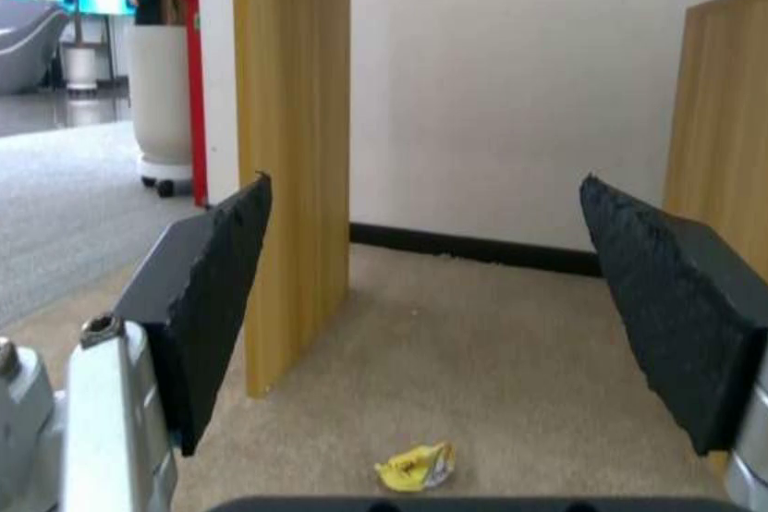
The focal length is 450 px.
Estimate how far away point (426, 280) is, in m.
1.200
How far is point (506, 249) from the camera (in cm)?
130.0
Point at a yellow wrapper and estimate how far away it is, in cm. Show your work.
Pixel: (416, 466)
Endpoints: (382, 484), (455, 453)
Span in the image = √((455 - 382)² + (484 - 453)²) = 79 px
Actual span ≈ 11.1 cm
Depth = focal length × actual span / span in the image = 450 × 11.1 / 79 = 63.2 cm
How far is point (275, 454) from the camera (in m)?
0.670
